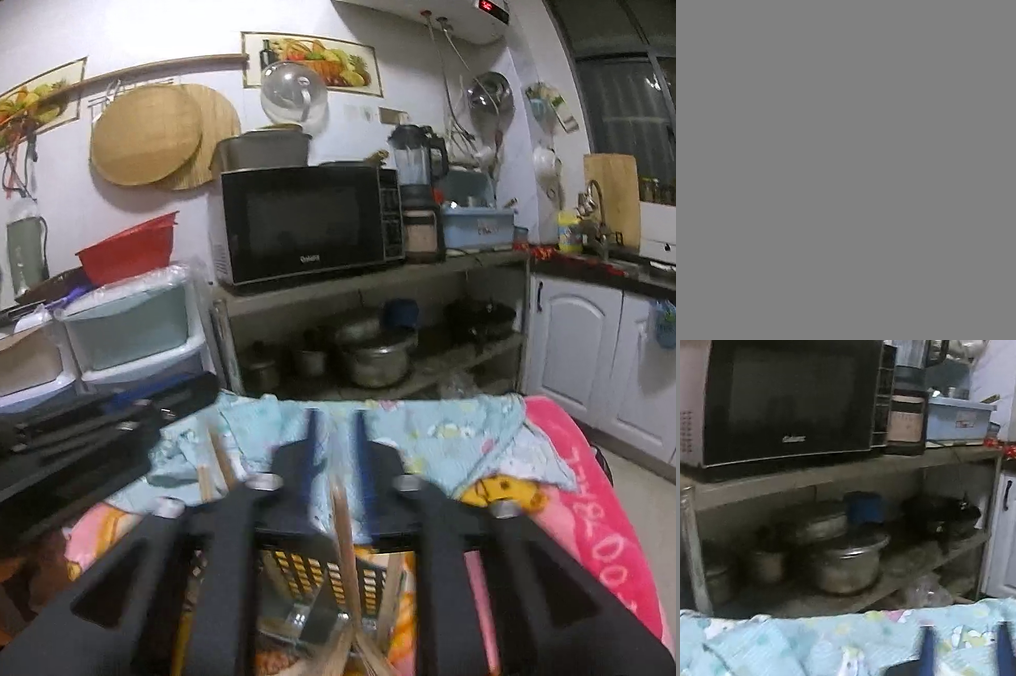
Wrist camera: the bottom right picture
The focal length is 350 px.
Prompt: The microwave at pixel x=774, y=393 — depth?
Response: The camera is 607 millimetres from the microwave at pixel x=774, y=393.

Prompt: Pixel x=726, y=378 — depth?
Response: The camera is 540 millimetres from pixel x=726, y=378.

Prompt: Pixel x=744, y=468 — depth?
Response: The camera is 624 millimetres from pixel x=744, y=468.

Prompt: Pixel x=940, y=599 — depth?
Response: The camera is 1101 millimetres from pixel x=940, y=599.

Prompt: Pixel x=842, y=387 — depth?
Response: The camera is 698 millimetres from pixel x=842, y=387.

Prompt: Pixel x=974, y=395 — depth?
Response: The camera is 1605 millimetres from pixel x=974, y=395.

